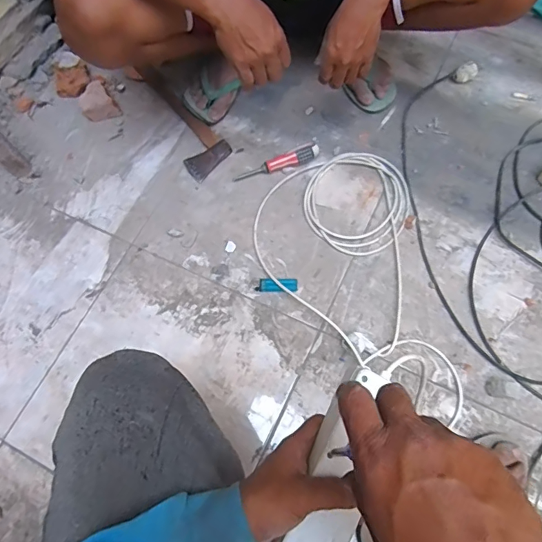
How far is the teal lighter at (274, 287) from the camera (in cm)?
79.5
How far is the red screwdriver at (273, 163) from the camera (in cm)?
87.9
